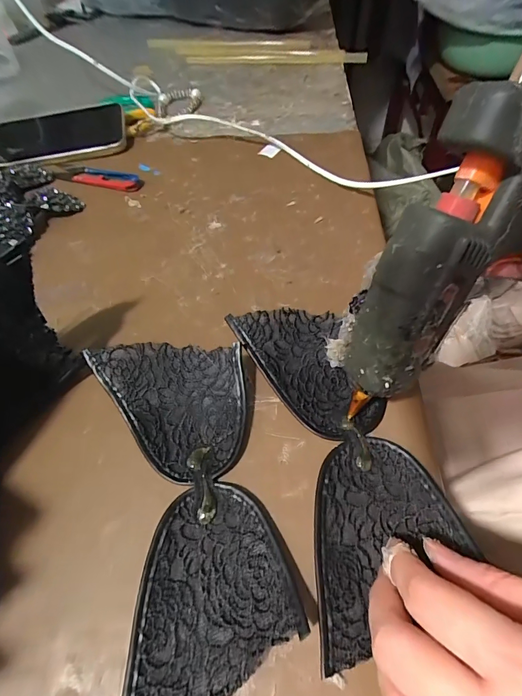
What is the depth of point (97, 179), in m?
0.418
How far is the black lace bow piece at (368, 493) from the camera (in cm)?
23.2
